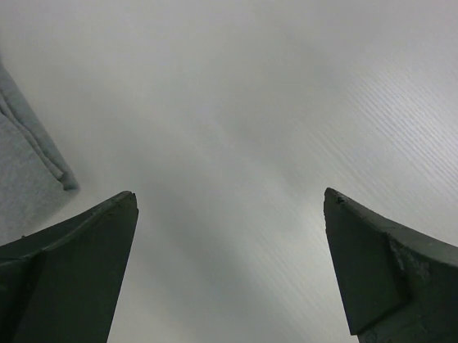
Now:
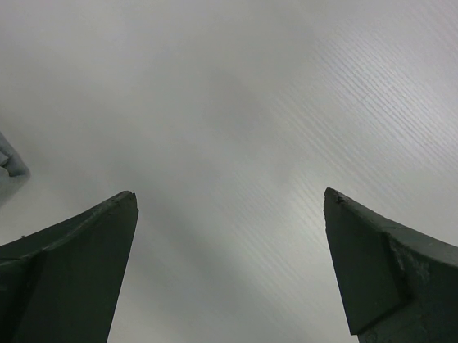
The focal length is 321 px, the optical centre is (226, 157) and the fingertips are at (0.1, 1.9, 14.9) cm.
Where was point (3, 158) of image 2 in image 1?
[59, 173]
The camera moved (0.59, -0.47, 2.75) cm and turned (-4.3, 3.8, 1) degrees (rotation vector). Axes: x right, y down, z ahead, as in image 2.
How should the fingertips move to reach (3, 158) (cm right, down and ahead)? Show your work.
Match in image 1: (59, 173)
Lens distortion: small
With the camera's turn undone = (59, 173) rotated by (4.3, -3.8, -1) degrees = (31, 152)
Shift in x = 31 - 3 = 28 px
Pixels from centre = 31 - 226 = -195 px
Depth = (focal length * move right - pixels from centre * move ahead) / shift = (321 * 0.59 - (-195) * 2.75) / 28 = (189.39 - (-536.25)) / 28 = 725.64 / 28 = 25.9 cm
Right of the camera ≈ -18.2 cm
Down from the camera ≈ 0.1 cm
From the fingertips = (right, down, depth) - fingertips = (-18.2, 0.1, 25.9) - (0.1, 1.9, 14.9) = (-18.3, -1.8, 11.0) cm
Is that point where the fingertips would close? no
